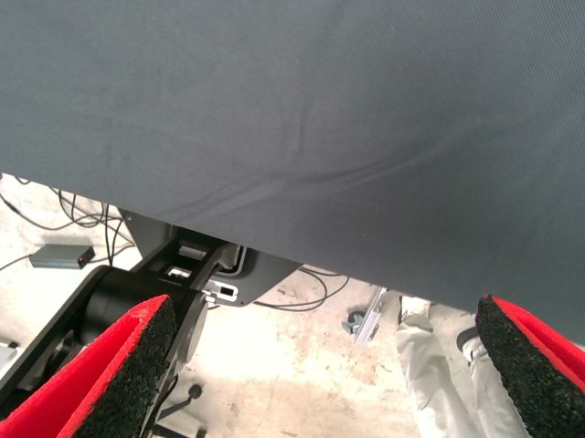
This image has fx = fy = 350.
Input: camera to point (156,201) distance pls
In millimetres, please.
Output: Estimated at 241 mm.
Input: camera-to-point (284,57) minus camera-to-point (76,361), in millimetres?
Output: By about 119 mm.
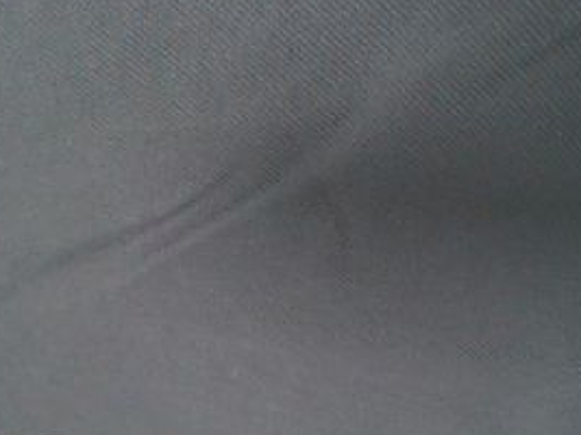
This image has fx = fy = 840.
Input: camera to point (120,233) distance pls
In millimetres, please.
Output: Estimated at 184 mm.
Input: camera-to-point (453,366) minus camera-to-point (229,142), in millimetres?
Output: By about 31 mm.
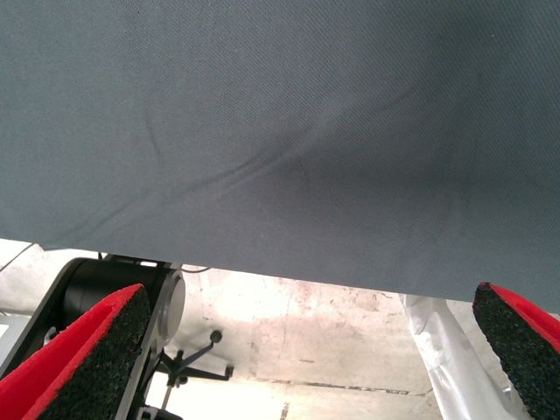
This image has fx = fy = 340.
Input: camera to point (89,41) distance pls
In millimetres, please.
Output: Estimated at 141 mm.
Input: camera-to-point (364,339) minus camera-to-point (108,372), in millimetres?
Output: By about 1926 mm.
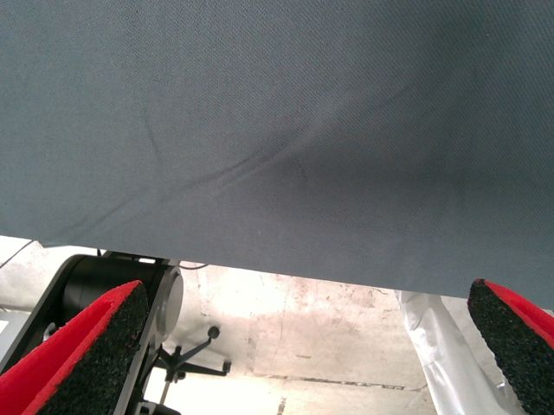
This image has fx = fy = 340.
Input: camera to point (515,239) distance pls
In millimetres, please.
Output: Estimated at 200 mm.
